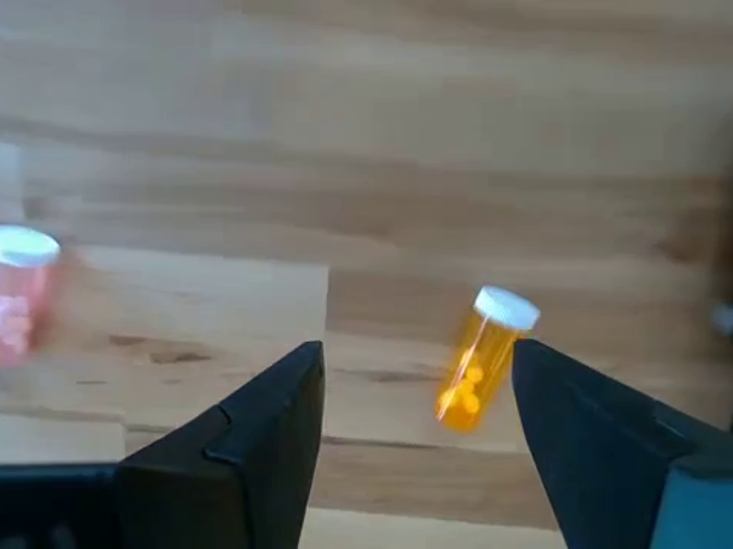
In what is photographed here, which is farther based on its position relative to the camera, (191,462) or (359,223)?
(359,223)

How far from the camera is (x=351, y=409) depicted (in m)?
0.250

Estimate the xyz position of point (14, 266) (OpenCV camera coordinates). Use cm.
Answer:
(-17.0, -0.4, 24.1)

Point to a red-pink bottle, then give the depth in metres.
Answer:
(8, 298), 0.245 metres

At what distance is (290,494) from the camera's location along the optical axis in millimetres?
78

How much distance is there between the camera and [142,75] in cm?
21.6

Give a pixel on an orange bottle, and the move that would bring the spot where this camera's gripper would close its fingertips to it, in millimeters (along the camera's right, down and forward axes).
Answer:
(484, 359), offset (43, 22, 126)

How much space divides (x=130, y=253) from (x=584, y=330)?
0.220 metres

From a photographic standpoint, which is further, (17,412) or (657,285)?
(17,412)

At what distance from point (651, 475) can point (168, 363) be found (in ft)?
0.761

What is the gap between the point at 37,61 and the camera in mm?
217

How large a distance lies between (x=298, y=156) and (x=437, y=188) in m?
0.064

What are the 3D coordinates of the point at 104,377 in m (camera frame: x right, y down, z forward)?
(-0.133, 0.052, 0.253)

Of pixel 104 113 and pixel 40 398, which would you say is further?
pixel 40 398

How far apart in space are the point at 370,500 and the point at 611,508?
214 millimetres

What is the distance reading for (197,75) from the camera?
215mm

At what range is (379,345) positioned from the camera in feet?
0.792

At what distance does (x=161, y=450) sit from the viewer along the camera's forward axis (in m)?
0.061

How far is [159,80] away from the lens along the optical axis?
0.217m
